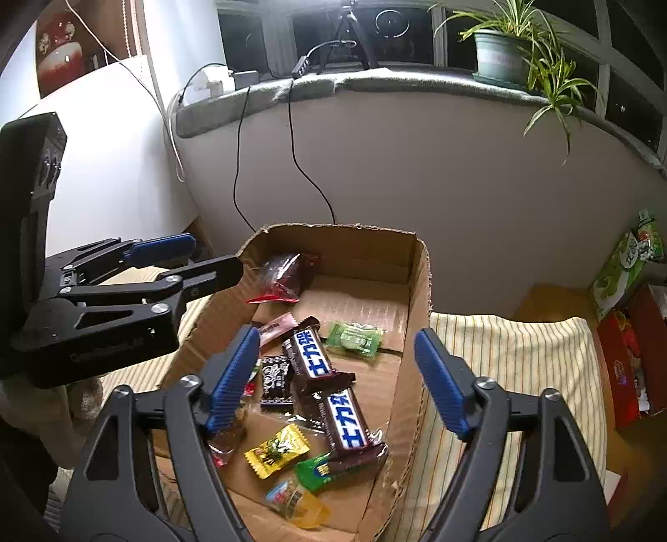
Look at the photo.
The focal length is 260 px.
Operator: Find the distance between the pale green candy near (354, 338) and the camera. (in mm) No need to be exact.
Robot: The pale green candy near (354, 338) appears at a camera distance of 218 millimeters.
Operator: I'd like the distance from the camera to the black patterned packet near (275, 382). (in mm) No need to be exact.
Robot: In this image, the depth of the black patterned packet near (275, 382) is roughly 193 millimeters.
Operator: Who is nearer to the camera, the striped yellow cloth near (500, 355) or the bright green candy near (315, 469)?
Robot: Between the striped yellow cloth near (500, 355) and the bright green candy near (315, 469), the lens is nearest to the bright green candy.
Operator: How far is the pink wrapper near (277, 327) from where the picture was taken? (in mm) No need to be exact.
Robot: From the viewpoint of this photo, the pink wrapper near (277, 327) is 235 millimeters away.
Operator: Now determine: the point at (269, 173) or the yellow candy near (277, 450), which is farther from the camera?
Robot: In terms of distance to the camera, between the point at (269, 173) and the yellow candy near (277, 450) the larger belongs to the point at (269, 173).
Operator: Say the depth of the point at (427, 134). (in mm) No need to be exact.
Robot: The photo places the point at (427, 134) at a depth of 383 millimeters.
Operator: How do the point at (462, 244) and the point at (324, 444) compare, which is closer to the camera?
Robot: For the point at (462, 244) versus the point at (324, 444), closer to the camera is the point at (324, 444).
